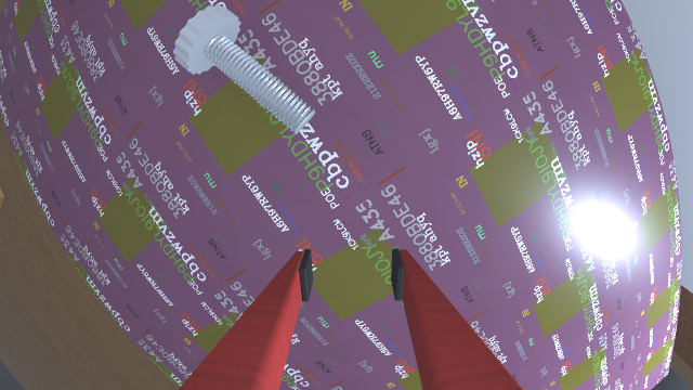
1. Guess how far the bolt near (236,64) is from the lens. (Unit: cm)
~17.1 cm
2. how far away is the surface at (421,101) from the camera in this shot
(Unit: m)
~0.204 m
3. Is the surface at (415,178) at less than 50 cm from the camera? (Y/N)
Y
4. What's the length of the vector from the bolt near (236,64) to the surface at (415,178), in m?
~0.142 m
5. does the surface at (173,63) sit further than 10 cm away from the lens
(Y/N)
Y
